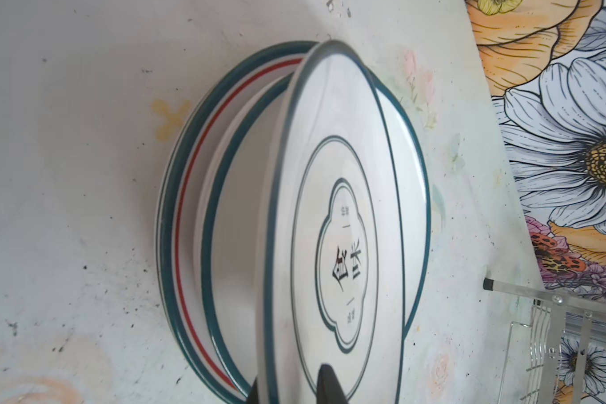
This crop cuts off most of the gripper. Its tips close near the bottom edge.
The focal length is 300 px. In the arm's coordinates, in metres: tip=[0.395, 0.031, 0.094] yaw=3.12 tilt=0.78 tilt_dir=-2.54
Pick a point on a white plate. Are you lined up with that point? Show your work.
White plate: pixel (359, 271)
Where the gripper would land if lowered straight down: (233, 341)
Offset right in the image ≈ 0.073 m
Offset up in the image ≈ 0.019 m
Image right, in the arm's axes = (cos(yaw), sin(yaw)) = (cos(3.12), sin(3.12)) = (-1.000, 0.022)
Image up, in the arm's axes = (-sin(yaw), cos(yaw)) = (-0.022, -1.000)
Move = offset right * image right + offset up * image up = 0.073 * (-1.000, 0.022) + 0.019 * (-0.022, -1.000) = (-0.073, -0.017) m
Goal = tip + move = (0.395, 0.031) + (-0.073, -0.017) = (0.322, 0.014) m
Distance to move = sqrt((-0.073)^2 + (-0.017)^2) = 0.075 m
Lined up (within 0.02 m)? 0.075 >= 0.02, so no
